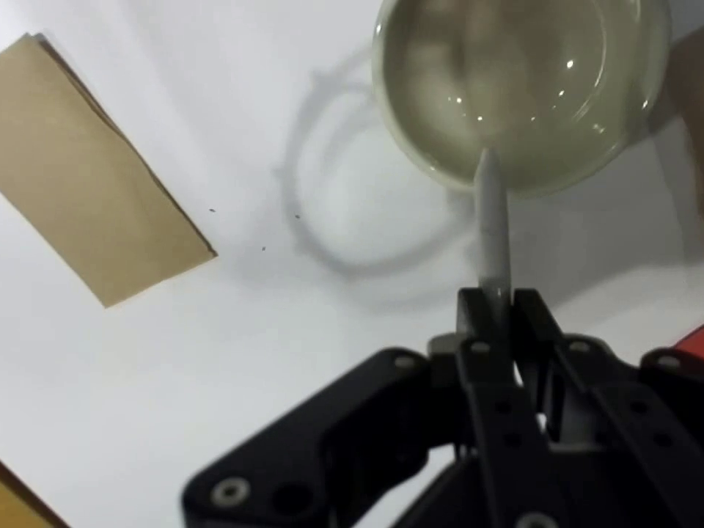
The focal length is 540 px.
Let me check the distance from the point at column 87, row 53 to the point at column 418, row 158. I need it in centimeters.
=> 20.3 cm
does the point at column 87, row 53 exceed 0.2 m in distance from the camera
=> Yes
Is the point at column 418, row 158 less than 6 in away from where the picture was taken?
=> No
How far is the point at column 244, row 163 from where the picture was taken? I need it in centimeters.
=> 35.1 cm
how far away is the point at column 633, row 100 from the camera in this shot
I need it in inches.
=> 10.2 in
